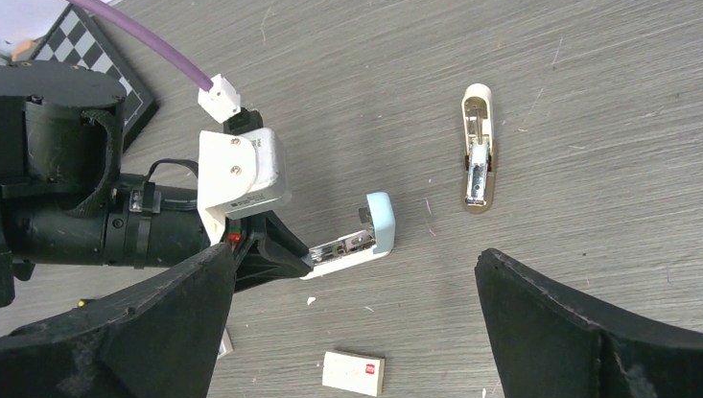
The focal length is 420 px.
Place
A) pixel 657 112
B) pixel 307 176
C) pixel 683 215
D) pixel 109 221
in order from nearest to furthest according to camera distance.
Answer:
pixel 109 221 < pixel 683 215 < pixel 657 112 < pixel 307 176

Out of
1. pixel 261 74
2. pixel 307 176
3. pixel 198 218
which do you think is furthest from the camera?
pixel 261 74

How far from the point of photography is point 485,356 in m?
0.34

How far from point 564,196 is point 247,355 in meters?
0.35

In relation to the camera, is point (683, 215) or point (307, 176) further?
point (307, 176)

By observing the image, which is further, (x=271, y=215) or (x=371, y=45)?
(x=371, y=45)

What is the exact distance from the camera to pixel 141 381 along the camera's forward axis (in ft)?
0.29

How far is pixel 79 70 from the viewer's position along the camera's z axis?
0.23m

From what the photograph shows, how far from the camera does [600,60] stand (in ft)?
1.18

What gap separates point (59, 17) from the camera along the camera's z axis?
0.71 metres

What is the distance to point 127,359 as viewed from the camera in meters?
0.08

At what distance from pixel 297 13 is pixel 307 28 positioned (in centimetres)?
2.8

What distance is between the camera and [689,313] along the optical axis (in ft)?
0.97

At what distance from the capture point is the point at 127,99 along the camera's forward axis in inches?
23.18

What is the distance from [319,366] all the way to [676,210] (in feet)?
1.10

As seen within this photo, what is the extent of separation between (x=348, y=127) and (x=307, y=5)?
0.18 meters

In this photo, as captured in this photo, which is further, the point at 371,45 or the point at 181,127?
the point at 181,127

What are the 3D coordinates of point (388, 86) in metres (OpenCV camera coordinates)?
(0.040, -0.119, 0.442)

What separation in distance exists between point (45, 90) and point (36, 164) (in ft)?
0.13

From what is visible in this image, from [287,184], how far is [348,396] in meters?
0.25

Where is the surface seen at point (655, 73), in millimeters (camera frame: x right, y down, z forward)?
(255, -105, 340)

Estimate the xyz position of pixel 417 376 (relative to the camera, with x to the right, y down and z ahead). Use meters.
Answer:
(0.059, 0.158, 0.364)

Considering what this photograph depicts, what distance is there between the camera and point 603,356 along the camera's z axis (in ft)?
0.23
